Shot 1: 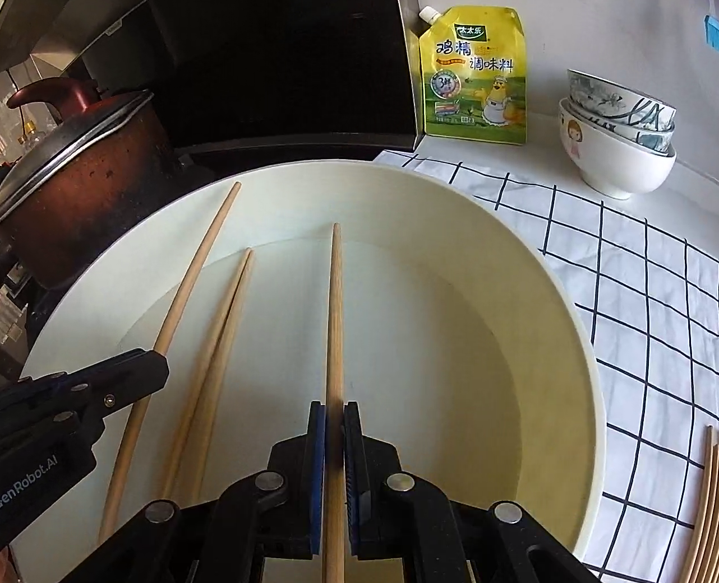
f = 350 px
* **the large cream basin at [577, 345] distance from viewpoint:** 4 inches.
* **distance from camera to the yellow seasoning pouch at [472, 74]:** 13 inches.
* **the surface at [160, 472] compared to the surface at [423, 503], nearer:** The surface at [423, 503].
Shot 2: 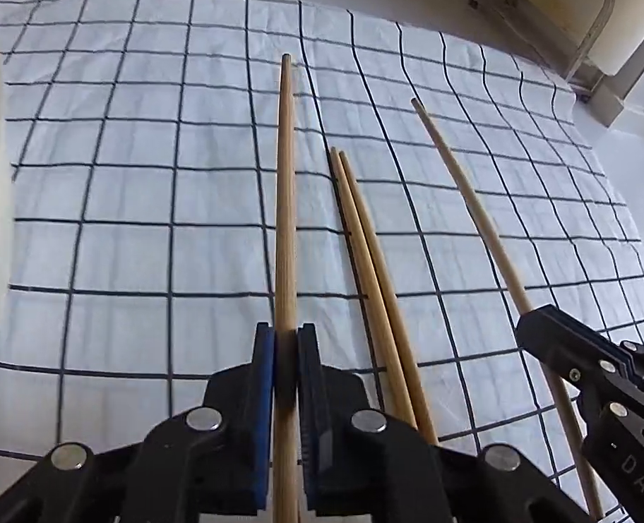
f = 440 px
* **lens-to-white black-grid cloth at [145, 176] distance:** 9 inches.
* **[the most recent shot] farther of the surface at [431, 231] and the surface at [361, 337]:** The surface at [431, 231].
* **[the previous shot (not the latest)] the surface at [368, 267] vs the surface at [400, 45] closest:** The surface at [368, 267].
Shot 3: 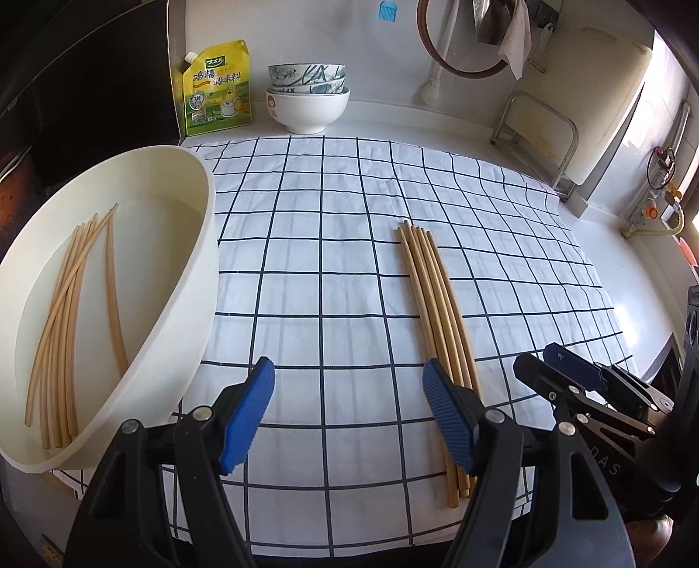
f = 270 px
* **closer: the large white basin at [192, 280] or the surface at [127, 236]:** The large white basin at [192, 280].
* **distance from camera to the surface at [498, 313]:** 8 inches.
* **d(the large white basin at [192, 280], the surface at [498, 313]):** 9 inches.
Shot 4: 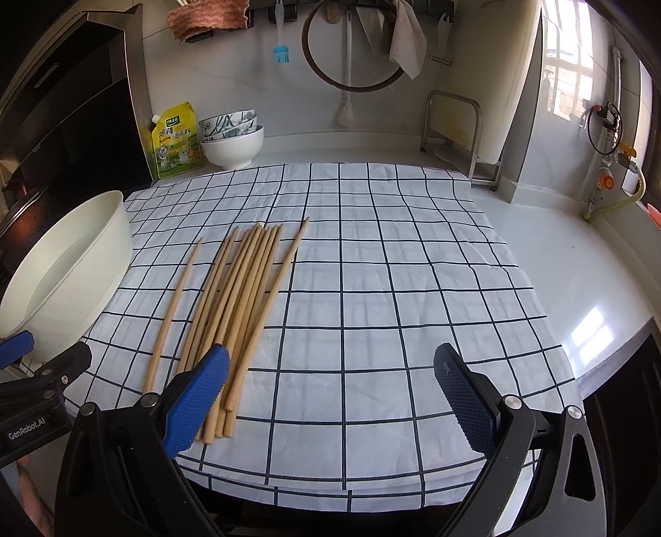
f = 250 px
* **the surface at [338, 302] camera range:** 9 inches.
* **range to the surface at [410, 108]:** 19 inches.
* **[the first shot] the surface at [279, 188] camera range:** 8 inches.
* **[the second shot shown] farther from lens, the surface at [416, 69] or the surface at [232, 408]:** The surface at [416, 69].
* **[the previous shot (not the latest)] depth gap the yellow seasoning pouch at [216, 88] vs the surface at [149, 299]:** 7 inches.
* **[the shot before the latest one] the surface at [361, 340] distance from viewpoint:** 7 inches.
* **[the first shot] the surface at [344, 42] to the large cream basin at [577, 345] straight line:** 15 inches.
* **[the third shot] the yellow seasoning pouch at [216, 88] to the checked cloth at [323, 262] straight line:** 16 inches.
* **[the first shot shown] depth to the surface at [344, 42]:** 12 inches.
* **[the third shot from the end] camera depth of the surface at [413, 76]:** 14 inches.
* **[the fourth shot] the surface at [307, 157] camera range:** 20 inches.
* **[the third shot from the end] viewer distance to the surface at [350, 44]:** 14 inches.
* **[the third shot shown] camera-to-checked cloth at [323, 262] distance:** 9 inches.
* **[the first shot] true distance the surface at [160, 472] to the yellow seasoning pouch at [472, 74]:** 18 inches.
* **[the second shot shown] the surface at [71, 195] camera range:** 8 inches.
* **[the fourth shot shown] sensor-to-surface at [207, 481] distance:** 5 inches.
